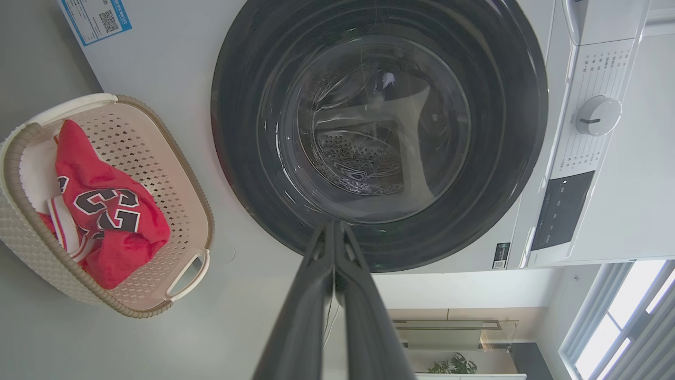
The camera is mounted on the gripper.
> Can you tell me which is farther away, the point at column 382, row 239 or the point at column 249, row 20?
the point at column 382, row 239
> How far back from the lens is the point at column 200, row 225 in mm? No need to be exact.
about 466 millimetres
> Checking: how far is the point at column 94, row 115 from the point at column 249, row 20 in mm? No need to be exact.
about 237 millimetres
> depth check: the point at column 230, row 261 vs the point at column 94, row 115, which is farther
the point at column 230, row 261
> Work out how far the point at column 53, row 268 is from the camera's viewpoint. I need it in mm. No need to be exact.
about 290 millimetres
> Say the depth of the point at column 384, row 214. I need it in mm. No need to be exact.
about 483 millimetres
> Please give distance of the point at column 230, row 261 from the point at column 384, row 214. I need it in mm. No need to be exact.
about 336 millimetres
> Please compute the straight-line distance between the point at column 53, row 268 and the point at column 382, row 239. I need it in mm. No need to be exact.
about 454 millimetres
